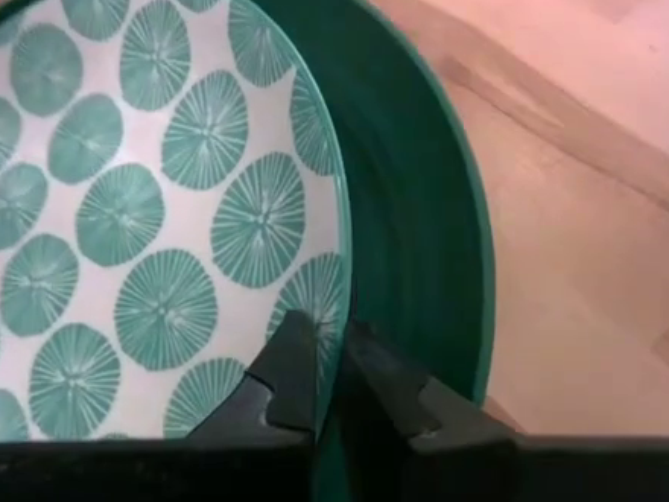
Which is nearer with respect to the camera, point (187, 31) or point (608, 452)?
point (608, 452)

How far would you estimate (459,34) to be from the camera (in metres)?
0.202

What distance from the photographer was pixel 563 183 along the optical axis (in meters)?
0.179

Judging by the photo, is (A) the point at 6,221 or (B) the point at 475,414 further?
(A) the point at 6,221

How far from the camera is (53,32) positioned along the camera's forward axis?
0.160m

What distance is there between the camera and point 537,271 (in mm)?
173

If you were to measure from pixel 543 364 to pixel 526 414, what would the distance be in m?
0.017

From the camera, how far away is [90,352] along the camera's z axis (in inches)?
5.74

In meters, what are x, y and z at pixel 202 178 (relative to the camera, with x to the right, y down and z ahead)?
(-0.039, -0.021, 0.143)

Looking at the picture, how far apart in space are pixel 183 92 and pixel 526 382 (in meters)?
0.142

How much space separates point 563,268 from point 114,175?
6.01 inches

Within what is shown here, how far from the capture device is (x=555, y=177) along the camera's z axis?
180 mm

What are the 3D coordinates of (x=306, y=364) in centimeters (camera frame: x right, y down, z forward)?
(-0.5, 1.8, 7.9)

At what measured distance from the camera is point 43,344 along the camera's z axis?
0.497 ft

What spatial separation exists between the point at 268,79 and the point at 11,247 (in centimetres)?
11.3

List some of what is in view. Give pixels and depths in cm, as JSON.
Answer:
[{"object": "patterned plate", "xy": [84, 241], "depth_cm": 15.9}]

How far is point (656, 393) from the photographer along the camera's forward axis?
0.157 metres

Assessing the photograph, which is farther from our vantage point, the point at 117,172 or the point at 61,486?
the point at 117,172
